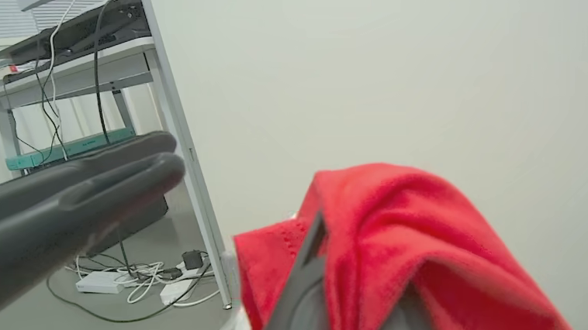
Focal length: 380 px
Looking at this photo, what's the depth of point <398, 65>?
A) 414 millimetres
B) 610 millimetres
B) 610 millimetres

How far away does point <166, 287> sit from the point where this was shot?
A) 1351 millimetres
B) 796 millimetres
A) 1351 millimetres

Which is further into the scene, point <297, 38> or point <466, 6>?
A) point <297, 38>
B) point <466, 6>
A) point <297, 38>

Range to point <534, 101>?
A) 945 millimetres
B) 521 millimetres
B) 521 millimetres

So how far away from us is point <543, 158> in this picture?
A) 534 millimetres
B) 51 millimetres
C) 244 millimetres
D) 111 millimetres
A) 534 millimetres

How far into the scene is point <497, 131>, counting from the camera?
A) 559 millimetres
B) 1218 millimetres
A) 559 millimetres

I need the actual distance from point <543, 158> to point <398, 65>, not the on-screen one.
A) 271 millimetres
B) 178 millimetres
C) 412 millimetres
A) 271 millimetres

